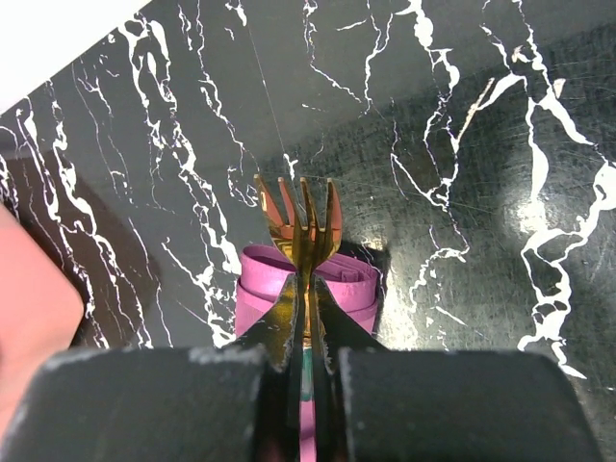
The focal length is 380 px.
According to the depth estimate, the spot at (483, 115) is 181 mm from the camera.
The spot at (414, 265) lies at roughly 214 mm from the camera.
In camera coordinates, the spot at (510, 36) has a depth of 168 mm.
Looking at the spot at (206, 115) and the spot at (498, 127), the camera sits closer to the spot at (498, 127).
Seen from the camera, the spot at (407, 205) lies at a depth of 207 mm.
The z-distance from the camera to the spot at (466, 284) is 204 mm.
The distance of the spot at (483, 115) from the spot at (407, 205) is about 58 mm.
